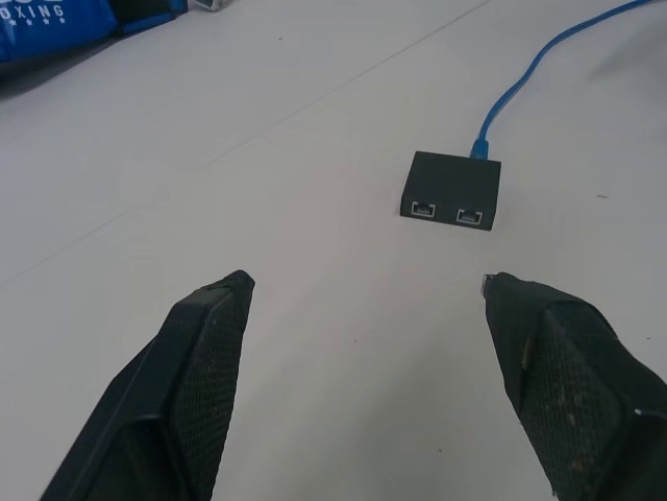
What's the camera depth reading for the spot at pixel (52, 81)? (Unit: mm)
Roughly 445 mm
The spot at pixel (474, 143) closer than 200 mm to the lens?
No
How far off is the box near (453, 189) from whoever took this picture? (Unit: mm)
Roughly 233 mm
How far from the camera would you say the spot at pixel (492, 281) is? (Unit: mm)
Roughly 101 mm
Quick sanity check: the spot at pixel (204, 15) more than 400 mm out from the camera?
Yes
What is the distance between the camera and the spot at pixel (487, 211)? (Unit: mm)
Roughly 222 mm
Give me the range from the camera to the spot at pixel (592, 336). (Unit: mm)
Roughly 66 mm
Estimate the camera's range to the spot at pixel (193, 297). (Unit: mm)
Roughly 82 mm
